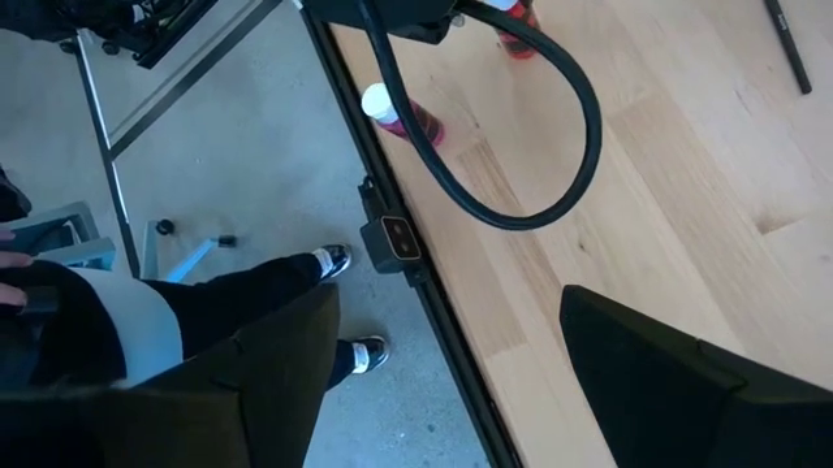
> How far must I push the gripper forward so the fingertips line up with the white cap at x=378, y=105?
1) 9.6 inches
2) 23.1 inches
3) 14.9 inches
1
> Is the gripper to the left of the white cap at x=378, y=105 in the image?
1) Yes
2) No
2
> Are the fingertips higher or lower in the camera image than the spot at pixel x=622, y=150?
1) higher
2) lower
2
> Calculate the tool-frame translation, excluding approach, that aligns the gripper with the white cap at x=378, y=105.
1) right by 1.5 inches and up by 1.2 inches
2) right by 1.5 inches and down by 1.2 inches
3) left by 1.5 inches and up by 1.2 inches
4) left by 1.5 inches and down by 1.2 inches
3
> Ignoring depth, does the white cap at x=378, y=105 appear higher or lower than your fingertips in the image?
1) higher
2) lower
1
